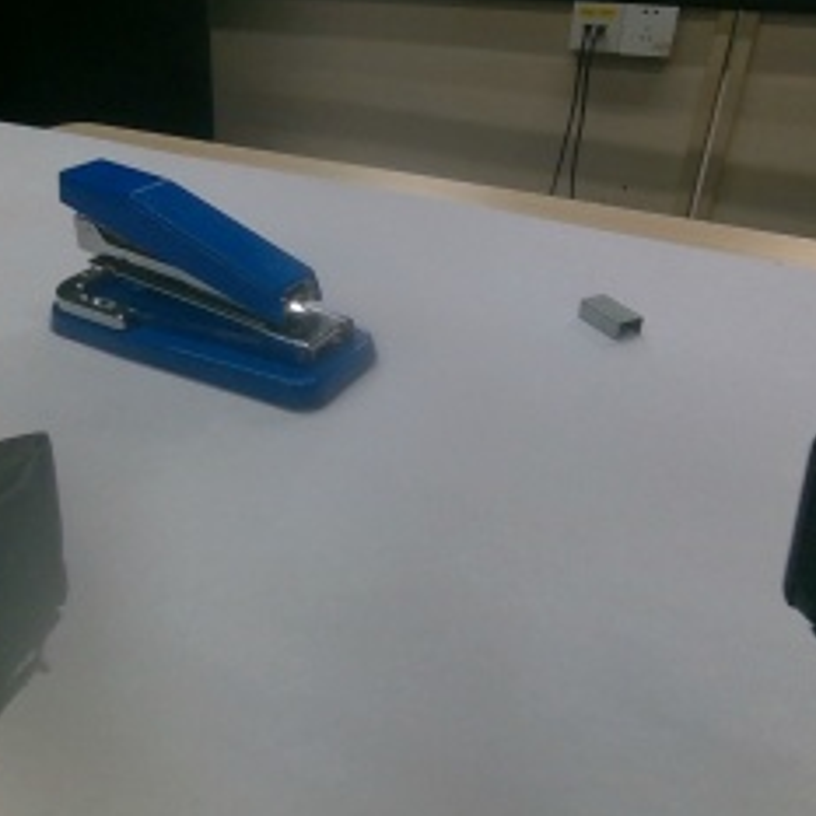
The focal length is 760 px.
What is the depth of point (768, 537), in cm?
20.8
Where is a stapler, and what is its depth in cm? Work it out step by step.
Position in the image: (190, 299)
Opposite edges: (182, 372), (233, 219)
Span in pixels = √((233 − 182)² + (372 − 219)²) = 161 px
Actual span ≈ 5.9 cm
Depth = focal length × actual span / span in pixels = 760 × 5.9 / 161 = 27.9 cm
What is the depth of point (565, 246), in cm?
37.9
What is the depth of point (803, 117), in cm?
124.6
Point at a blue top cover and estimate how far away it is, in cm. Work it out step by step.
Position in the image: (166, 225)
Opposite edges: (173, 263), (204, 204)
Span in pixels = √((204 − 173)² + (263 − 204)²) = 67 px
Actual span ≈ 2.5 cm
Depth = focal length × actual span / span in pixels = 760 × 2.5 / 67 = 28.4 cm
